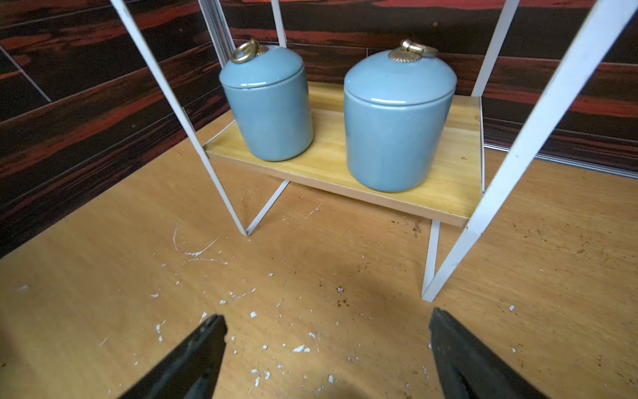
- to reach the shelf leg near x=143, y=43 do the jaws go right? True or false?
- false
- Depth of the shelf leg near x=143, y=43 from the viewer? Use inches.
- about 7.1 in
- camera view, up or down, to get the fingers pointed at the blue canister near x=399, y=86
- up
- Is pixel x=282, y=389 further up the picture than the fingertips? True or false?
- false
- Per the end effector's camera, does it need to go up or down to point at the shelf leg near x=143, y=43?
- up
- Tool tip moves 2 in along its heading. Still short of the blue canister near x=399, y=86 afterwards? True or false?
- true
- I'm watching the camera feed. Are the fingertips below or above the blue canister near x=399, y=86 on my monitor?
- below
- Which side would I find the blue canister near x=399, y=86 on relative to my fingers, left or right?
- right
